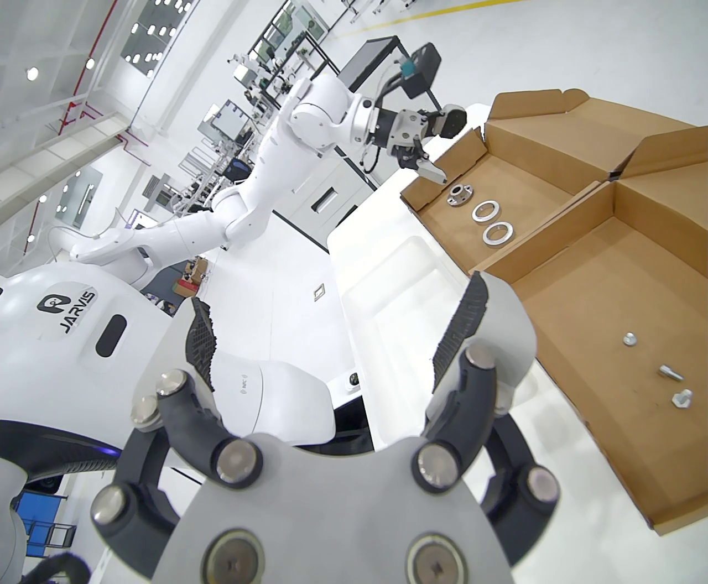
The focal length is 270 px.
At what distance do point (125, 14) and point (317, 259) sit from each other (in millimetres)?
5516

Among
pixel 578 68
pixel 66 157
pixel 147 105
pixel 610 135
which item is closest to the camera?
pixel 610 135

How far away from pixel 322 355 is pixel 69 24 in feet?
19.579

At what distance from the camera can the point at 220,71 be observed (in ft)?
15.130

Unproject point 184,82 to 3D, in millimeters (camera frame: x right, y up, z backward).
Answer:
(-2709, 3645, -4641)

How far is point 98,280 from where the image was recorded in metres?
0.392

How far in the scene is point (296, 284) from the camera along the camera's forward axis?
9.003 ft

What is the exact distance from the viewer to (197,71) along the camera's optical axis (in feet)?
14.976

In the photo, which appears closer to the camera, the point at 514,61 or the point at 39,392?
the point at 39,392

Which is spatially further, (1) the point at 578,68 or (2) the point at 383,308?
(1) the point at 578,68

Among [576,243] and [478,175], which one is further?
[478,175]

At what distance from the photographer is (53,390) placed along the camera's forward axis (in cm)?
28.9

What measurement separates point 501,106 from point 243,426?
81.6 centimetres

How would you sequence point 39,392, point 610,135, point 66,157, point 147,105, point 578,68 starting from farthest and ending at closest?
point 147,105, point 66,157, point 578,68, point 610,135, point 39,392

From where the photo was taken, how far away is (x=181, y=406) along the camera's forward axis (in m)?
0.070

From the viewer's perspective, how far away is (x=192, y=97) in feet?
15.764

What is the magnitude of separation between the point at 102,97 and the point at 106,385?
7074mm

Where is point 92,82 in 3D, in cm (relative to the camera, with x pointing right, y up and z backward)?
(-435.4, 365.1, -446.9)

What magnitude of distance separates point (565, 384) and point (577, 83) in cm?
188.0

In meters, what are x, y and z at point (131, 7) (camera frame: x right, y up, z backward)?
(-3.333, 4.579, -3.941)

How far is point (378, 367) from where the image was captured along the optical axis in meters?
0.518

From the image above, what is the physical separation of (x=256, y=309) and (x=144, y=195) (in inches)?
161.82

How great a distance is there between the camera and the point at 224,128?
4792 millimetres
